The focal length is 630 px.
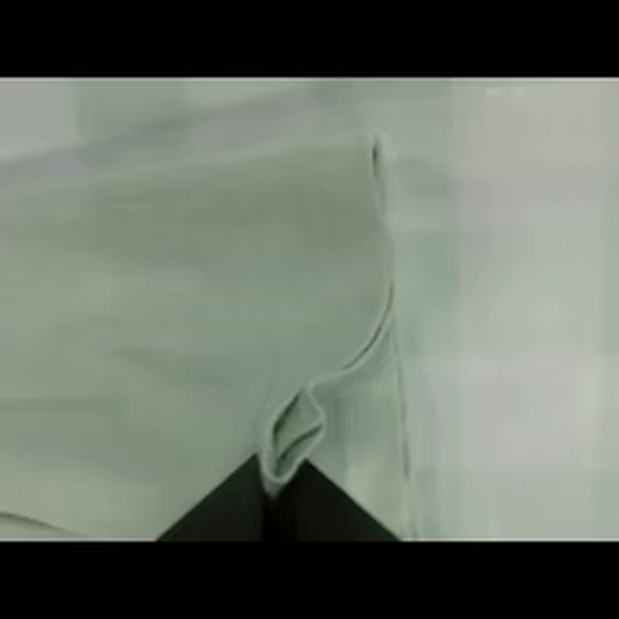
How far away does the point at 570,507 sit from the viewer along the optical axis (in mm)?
209

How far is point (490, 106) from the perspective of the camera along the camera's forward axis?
18.0 cm

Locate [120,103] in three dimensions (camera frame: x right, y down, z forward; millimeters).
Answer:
(-49, -79, 209)

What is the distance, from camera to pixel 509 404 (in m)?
0.205

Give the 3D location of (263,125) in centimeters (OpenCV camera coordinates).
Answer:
(-0.2, -6.9, 20.0)

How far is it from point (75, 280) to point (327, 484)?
0.398ft

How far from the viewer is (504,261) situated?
19.2cm

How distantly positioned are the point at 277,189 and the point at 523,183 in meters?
0.074

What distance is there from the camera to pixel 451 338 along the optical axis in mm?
204

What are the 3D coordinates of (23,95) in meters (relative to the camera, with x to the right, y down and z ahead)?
(-0.083, -0.084, 0.215)

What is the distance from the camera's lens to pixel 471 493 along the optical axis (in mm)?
218

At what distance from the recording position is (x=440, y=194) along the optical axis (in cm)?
19.1

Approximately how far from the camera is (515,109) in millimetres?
178

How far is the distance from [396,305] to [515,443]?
0.060 meters

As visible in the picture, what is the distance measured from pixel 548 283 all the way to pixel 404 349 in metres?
0.048

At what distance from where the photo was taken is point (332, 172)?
7.84 inches

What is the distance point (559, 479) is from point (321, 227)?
0.113 m
